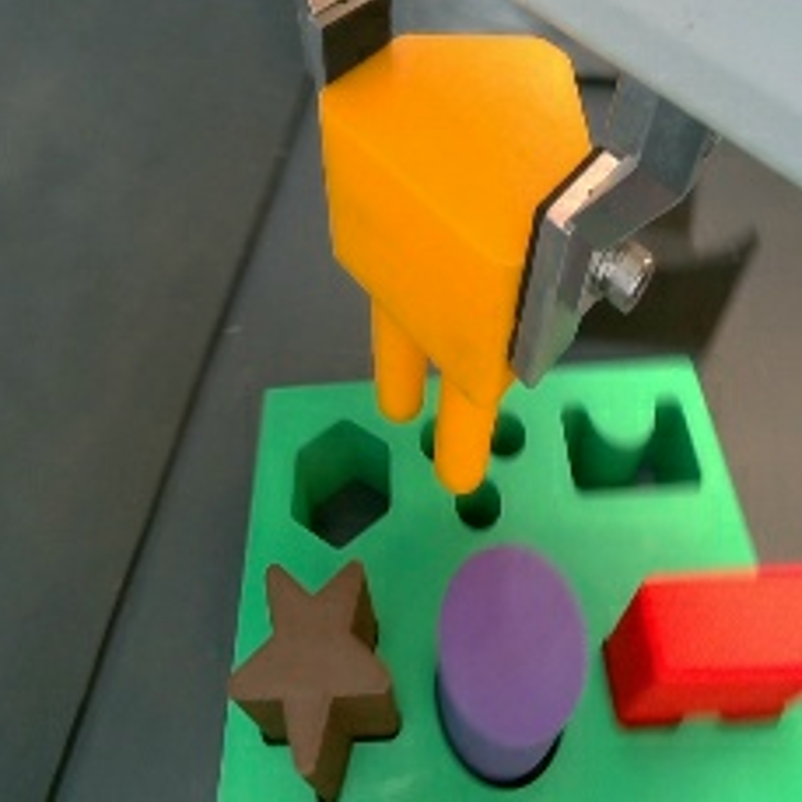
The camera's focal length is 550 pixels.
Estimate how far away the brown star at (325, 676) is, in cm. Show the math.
Physical size ~ 5.0 cm
Endpoints: (229, 699), (379, 664)
Size in pixels = sqrt((379 - 229)**2 + (699 - 664)**2) = 154 px
Distance from the camera = focal length * physical size / size in pixels = 550 * 5.0 / 154 = 17.9 cm
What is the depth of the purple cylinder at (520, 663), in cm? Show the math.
Physical size ~ 4.8 cm
Endpoints: (439, 663), (586, 663)
Size in pixels = 586 - 439 = 147 px
Distance from the camera = focal length * physical size / size in pixels = 550 * 4.8 / 147 = 18.0 cm
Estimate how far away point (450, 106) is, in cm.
13.6
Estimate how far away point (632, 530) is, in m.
0.249
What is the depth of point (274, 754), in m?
0.214
